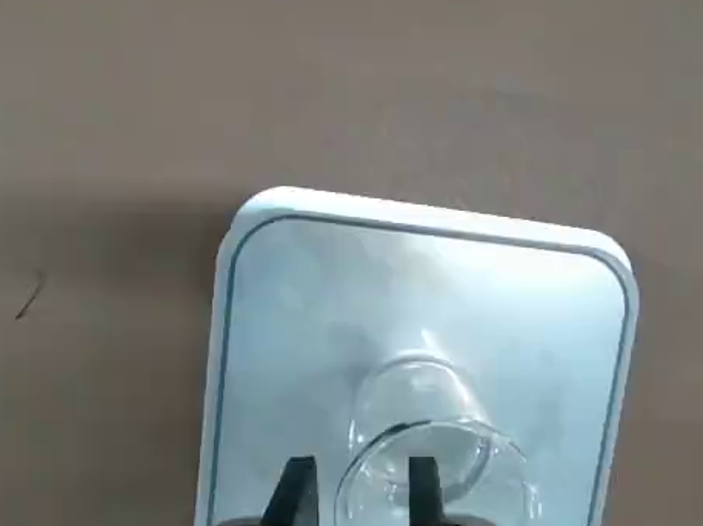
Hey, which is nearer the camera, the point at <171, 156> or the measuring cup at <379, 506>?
The measuring cup at <379, 506>
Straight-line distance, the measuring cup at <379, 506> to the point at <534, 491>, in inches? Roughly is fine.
2 inches
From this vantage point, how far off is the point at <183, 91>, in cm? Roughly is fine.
22 centimeters
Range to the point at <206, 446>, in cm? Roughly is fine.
21 centimeters
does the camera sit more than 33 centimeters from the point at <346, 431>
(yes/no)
No
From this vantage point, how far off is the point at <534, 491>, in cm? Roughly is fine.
20 centimeters
